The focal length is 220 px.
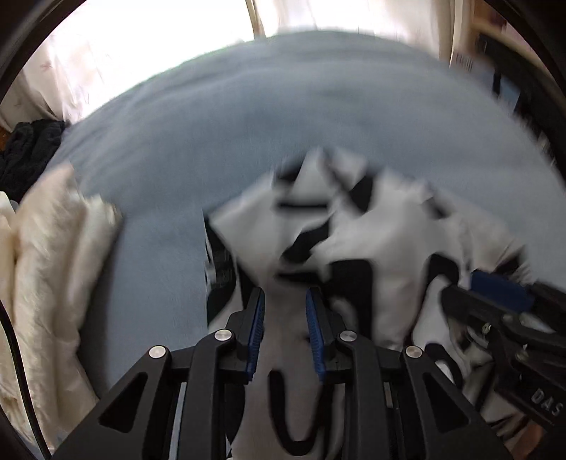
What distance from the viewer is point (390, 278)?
103 millimetres

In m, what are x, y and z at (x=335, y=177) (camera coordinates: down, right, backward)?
(-0.039, 0.034, -0.132)

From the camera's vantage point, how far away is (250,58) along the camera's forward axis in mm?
352

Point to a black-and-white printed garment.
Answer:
(354, 226)

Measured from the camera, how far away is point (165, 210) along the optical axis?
191 mm

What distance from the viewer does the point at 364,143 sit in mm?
190

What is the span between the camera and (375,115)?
209mm

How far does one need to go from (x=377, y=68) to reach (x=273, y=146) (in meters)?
0.292

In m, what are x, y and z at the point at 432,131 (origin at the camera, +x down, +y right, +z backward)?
(-0.129, 0.180, -0.193)

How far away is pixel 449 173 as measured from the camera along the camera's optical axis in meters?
0.167

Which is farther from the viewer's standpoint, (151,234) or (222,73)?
(222,73)

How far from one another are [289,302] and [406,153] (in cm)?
18.1

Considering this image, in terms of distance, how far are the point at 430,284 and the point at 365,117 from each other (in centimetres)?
19.4

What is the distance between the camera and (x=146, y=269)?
0.167 metres

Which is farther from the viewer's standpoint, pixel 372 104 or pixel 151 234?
pixel 372 104

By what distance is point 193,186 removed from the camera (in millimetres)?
197

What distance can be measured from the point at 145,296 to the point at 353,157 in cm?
22.1

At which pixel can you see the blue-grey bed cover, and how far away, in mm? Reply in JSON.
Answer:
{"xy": [283, 117], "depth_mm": 220}

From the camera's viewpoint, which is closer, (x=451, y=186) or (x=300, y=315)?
(x=300, y=315)
